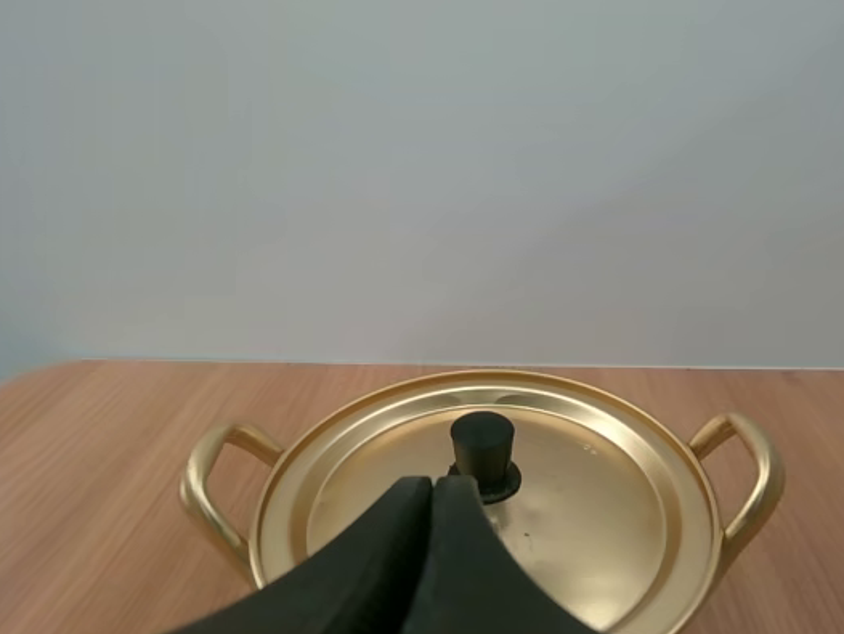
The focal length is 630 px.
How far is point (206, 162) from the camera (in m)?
0.37
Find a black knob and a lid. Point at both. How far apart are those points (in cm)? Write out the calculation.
Black knob: at (483, 434), depth ~ 21.8 cm
Lid: at (597, 498), depth ~ 23.2 cm
Offset in the image plane ~ 4.9 cm
Depth offset = 23.2 - 21.8 = 1.4 cm
Total distance = sqrt(offset in the image plane**2 + depth offset**2) = sqrt(4.9**2 + 1.4**2) = 5.1 cm
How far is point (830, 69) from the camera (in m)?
0.34
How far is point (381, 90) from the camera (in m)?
0.35
